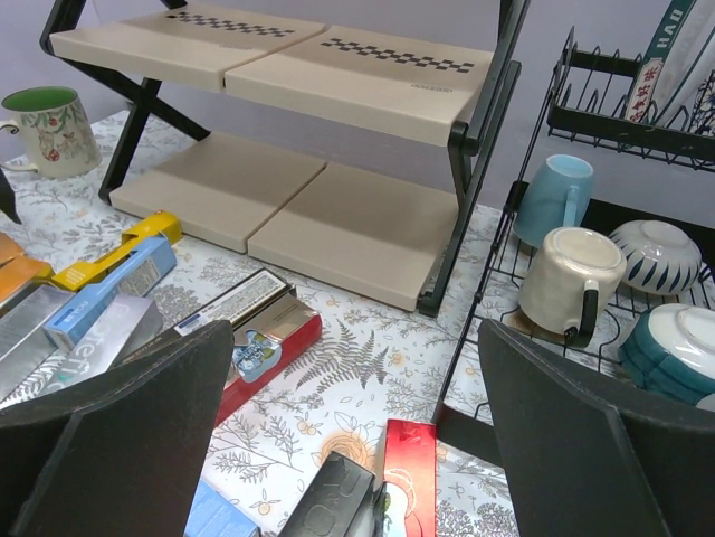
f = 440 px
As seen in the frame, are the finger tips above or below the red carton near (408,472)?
Above.
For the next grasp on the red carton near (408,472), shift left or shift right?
right
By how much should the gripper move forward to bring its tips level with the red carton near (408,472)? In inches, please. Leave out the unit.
0.7
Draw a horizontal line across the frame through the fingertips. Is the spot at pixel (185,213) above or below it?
Above.
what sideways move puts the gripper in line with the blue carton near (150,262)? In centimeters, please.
left 24.5
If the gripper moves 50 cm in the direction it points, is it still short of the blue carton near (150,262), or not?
No.
